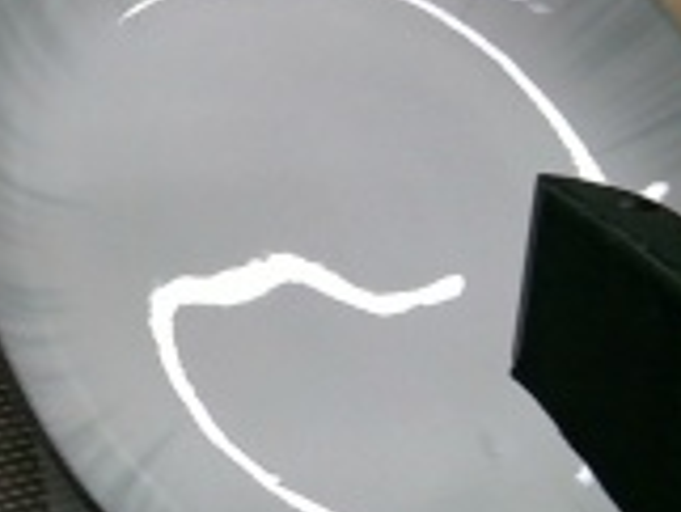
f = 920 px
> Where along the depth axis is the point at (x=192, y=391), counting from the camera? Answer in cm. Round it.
17 cm.
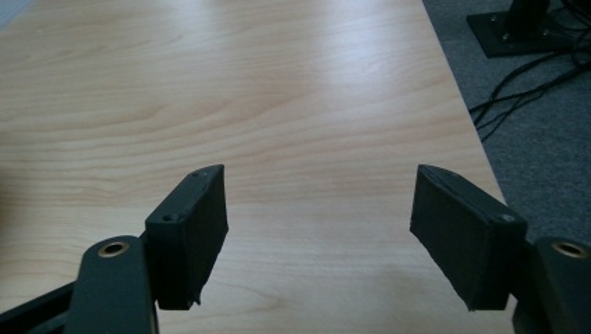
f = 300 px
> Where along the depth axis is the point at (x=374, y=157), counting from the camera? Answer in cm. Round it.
17 cm.
